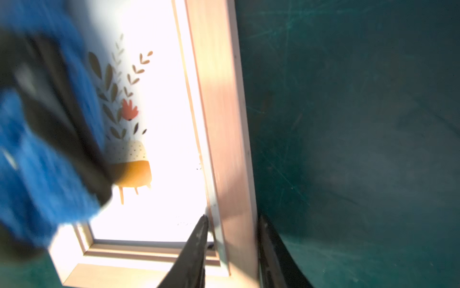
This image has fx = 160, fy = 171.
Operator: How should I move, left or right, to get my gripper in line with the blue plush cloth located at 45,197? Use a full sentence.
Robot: Compared with the jaws, the blue plush cloth located at 45,197 is off to the left.
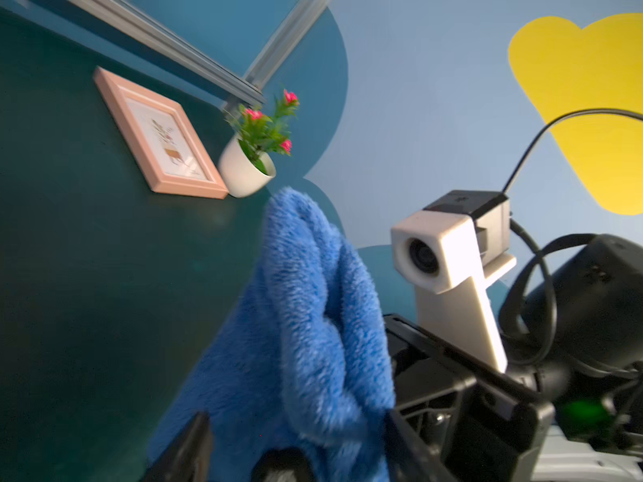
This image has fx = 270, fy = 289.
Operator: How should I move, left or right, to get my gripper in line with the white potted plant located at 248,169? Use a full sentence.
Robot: Compared with the jaws, the white potted plant located at 248,169 is off to the left.
